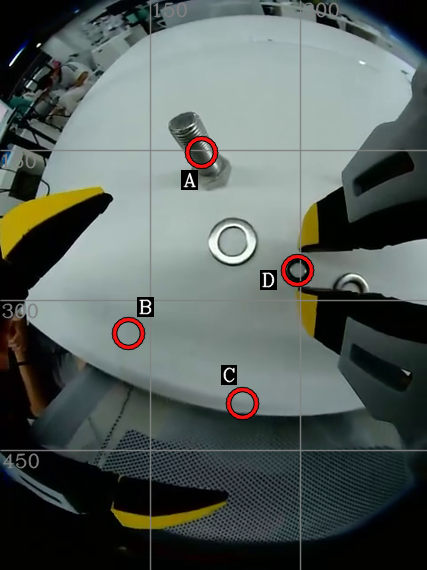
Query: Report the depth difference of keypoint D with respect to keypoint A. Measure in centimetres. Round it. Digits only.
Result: 3
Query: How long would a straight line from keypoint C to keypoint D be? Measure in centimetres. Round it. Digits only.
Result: 12
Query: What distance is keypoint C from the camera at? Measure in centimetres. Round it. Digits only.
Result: 14
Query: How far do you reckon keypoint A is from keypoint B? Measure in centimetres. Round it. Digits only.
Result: 16
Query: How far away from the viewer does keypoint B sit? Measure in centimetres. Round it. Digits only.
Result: 16
